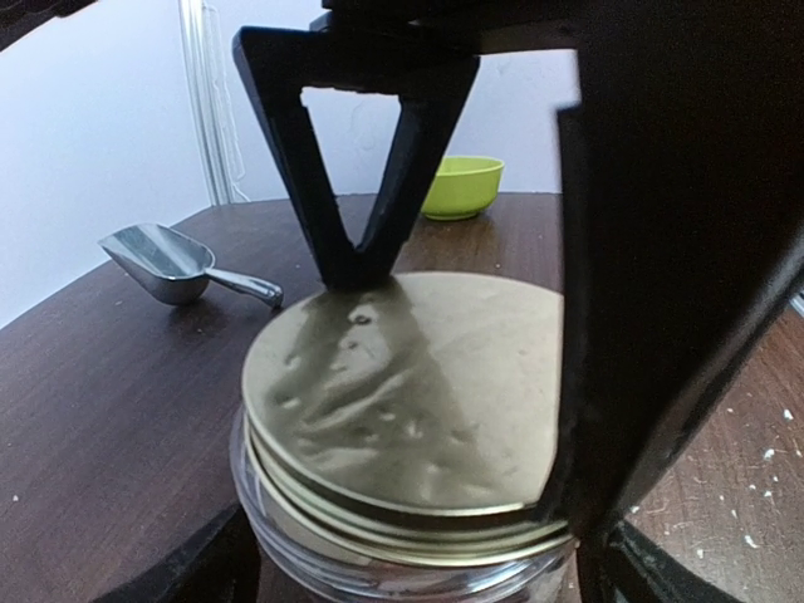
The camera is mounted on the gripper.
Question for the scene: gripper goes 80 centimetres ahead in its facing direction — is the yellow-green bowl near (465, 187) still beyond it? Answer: No
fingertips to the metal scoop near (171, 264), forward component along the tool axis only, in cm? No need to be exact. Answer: Estimated 22 centimetres.
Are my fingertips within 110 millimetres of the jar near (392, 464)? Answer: Yes
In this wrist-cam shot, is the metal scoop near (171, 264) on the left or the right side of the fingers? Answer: I'm going with left.
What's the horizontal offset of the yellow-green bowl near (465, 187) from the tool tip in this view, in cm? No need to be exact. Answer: I'd say 4 centimetres to the right.
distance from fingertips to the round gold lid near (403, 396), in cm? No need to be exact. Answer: The round gold lid near (403, 396) is 4 centimetres away.
